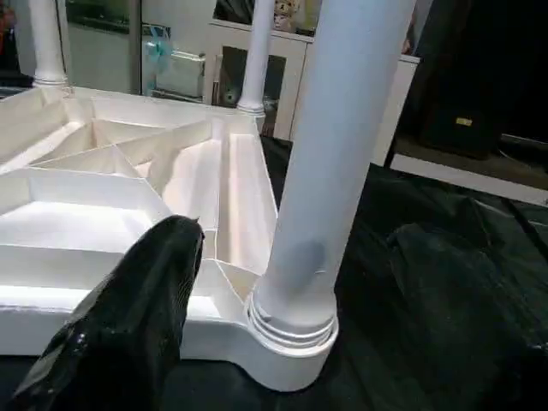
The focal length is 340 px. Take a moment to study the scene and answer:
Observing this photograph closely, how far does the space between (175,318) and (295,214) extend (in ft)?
0.34

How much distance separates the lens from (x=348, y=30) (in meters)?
0.14

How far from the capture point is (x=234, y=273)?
225 mm

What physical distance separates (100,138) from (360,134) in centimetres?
39.0

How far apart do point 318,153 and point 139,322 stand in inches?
4.56

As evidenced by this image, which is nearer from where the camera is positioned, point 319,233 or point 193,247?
point 193,247

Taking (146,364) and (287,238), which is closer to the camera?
(146,364)

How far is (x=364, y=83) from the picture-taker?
144 millimetres

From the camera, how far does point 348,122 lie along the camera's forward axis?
0.15 meters

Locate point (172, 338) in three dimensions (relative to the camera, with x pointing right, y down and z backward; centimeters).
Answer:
(-2.1, 2.9, -7.6)

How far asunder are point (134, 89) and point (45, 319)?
1947 mm

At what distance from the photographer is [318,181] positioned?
0.16 m

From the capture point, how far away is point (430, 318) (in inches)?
3.42

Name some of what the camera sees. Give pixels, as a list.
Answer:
- socket (286, 342)

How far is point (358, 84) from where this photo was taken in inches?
5.64

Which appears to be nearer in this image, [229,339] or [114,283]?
[114,283]

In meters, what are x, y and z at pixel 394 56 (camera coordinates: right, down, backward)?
(0.054, -0.067, -0.144)

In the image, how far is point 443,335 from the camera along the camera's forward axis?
83 millimetres
